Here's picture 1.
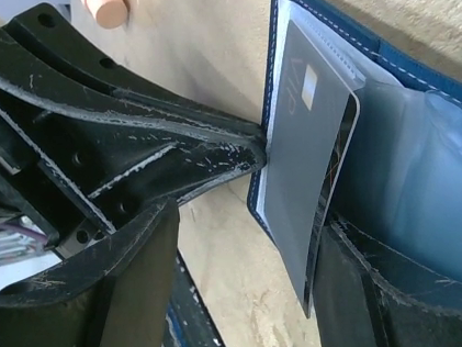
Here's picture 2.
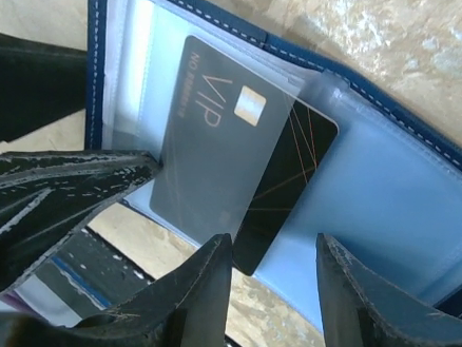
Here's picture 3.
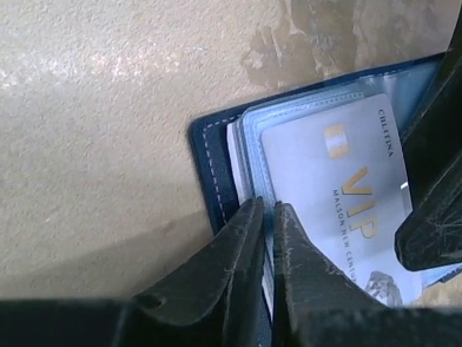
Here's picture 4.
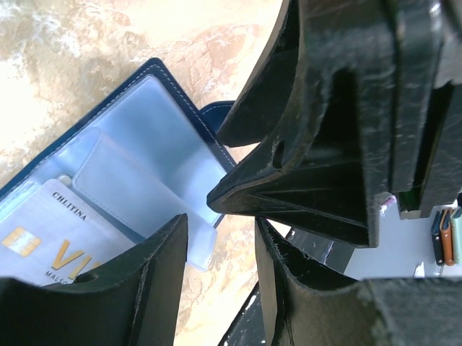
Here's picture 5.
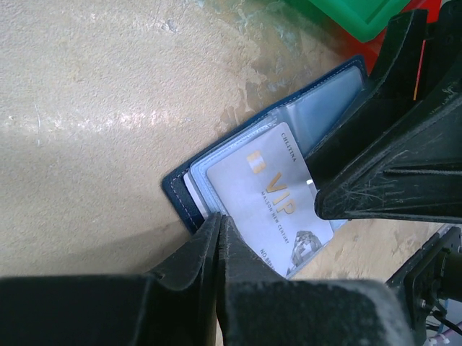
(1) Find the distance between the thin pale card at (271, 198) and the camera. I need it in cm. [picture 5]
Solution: 15.9 centimetres.
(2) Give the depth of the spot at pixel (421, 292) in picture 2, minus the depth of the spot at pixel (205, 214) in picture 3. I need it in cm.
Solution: -2.3 centimetres.
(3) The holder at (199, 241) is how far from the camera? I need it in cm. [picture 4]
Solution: 16.9 centimetres.
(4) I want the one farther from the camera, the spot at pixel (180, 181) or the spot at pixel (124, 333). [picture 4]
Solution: The spot at pixel (180, 181).
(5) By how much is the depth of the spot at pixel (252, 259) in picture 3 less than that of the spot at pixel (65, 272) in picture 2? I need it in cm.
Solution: 21.4 centimetres.
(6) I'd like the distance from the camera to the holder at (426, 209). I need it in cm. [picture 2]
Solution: 11.3 centimetres.
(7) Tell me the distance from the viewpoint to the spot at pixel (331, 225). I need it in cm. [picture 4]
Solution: 12.2 centimetres.
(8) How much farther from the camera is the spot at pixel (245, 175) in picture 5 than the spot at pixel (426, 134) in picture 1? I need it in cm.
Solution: 5.5 centimetres.
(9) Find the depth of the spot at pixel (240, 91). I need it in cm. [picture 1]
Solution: 19.3 centimetres.
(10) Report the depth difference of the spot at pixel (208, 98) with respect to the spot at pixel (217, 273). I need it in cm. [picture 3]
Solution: 5.3 centimetres.
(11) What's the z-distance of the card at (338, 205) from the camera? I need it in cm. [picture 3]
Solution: 16.1 centimetres.
